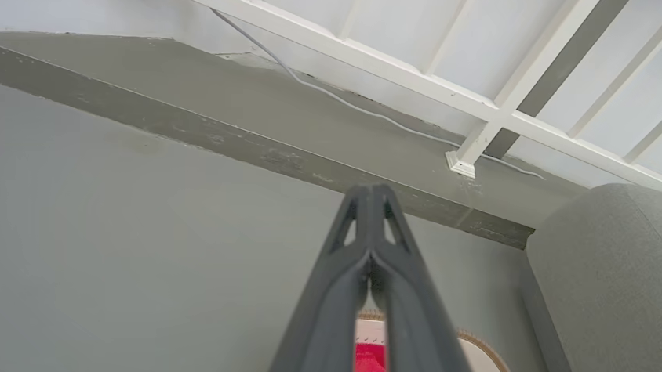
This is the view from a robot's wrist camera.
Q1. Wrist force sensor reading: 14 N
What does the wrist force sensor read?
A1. The wrist force sensor reads 14 N.

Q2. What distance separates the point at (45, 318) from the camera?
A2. 18.7 in

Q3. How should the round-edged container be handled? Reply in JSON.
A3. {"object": "round-edged container", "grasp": "pinch the rim", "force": "gentle", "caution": "keep it level so the contents don't spill"}

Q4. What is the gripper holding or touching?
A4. The gripper doesn't appear to be holding or touching anything.

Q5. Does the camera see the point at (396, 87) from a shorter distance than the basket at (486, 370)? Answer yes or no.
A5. no

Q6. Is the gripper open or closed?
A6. Closed, or nearly so

